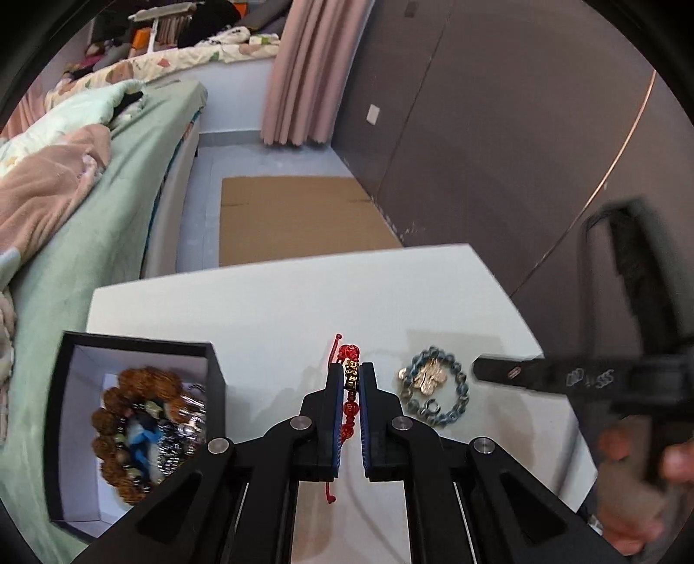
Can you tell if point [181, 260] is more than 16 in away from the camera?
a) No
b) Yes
b) Yes
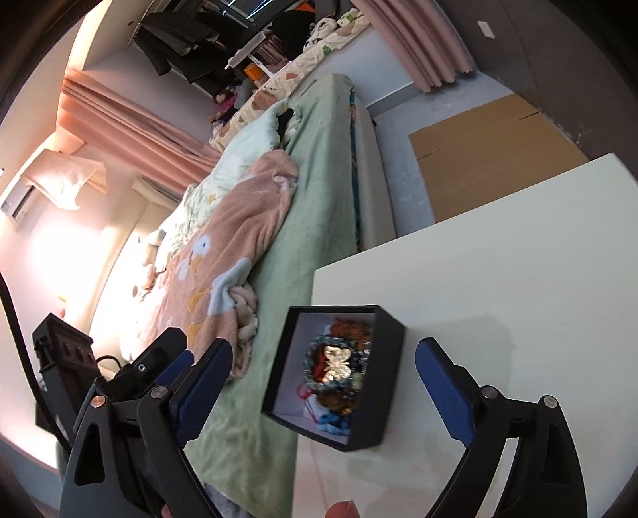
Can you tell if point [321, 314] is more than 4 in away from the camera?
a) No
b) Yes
b) Yes
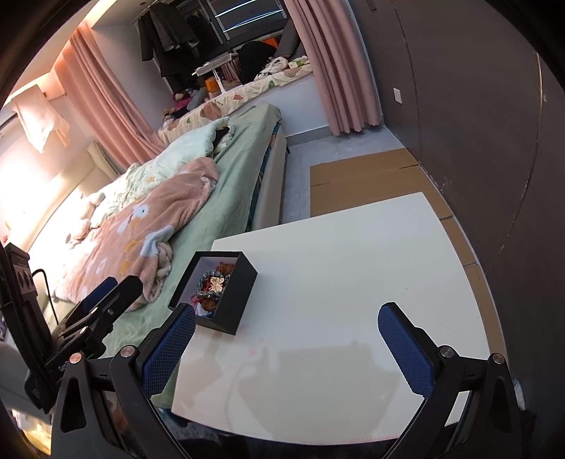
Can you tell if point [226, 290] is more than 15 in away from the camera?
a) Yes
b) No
b) No
